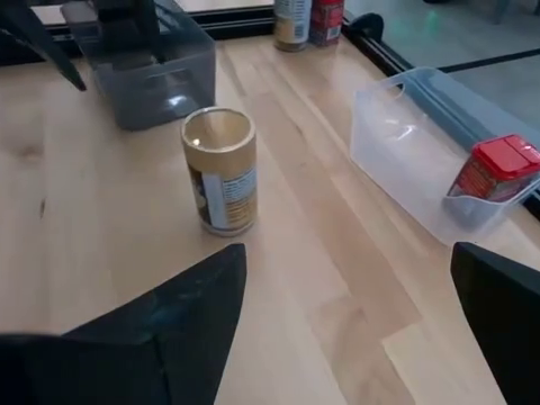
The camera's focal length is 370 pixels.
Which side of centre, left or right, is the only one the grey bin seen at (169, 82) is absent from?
right
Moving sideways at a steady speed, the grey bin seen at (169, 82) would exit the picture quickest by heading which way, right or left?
left
